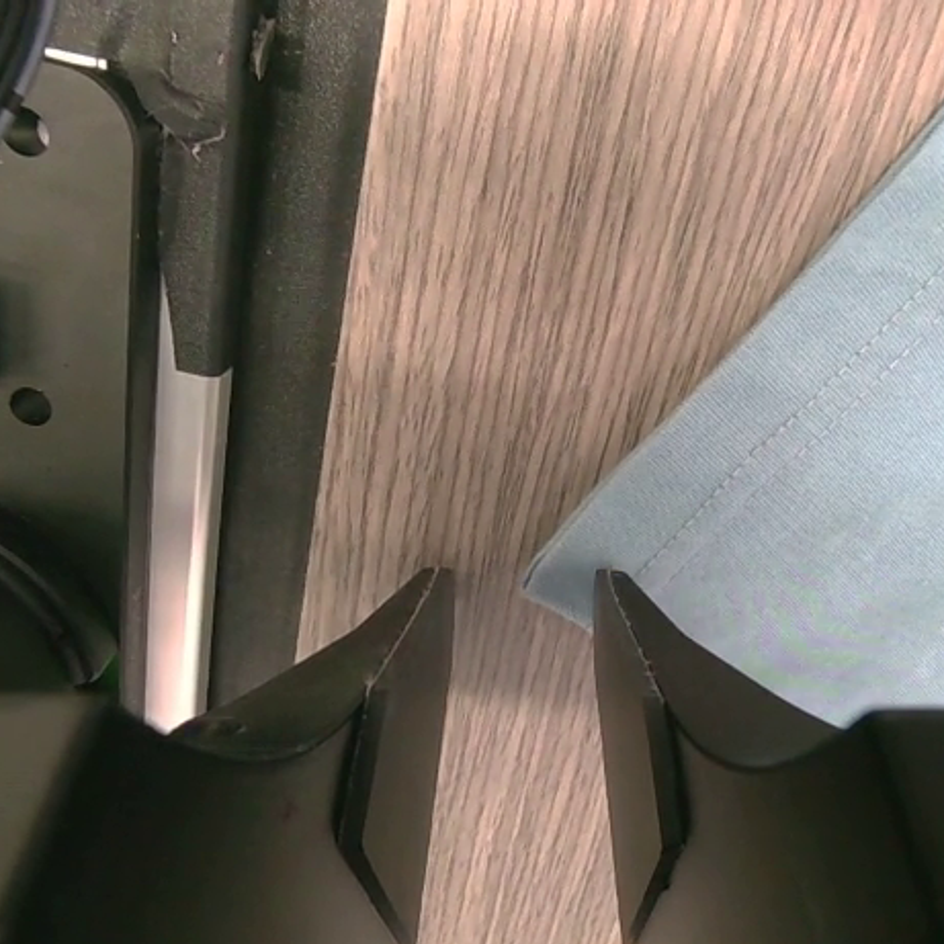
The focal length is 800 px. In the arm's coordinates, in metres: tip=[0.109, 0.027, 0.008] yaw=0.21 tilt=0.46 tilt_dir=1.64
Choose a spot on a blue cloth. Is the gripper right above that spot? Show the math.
Blue cloth: at (912, 502)
Spot straight below the gripper: (515, 574)
Offset right in the image ≈ 0.075 m
Offset up in the image ≈ 0.015 m
Image right, in the arm's axes = (cos(yaw), sin(yaw)) = (cos(0.21), sin(0.21)) = (0.978, 0.208)
Image up, in the arm's axes = (-sin(yaw), cos(yaw)) = (-0.208, 0.978)
Move = offset right · image right + offset up · image up = 0.075 · (0.978, 0.208) + 0.015 · (-0.208, 0.978) = (0.070, 0.030) m
Target = tip + move = (0.109, 0.027) + (0.070, 0.030) = (0.179, 0.057) m
Length of the move = √(0.070² + 0.030²) = 0.076 m
Lined up (within 0.02 m)? 0.076 ≥ 0.02, so no
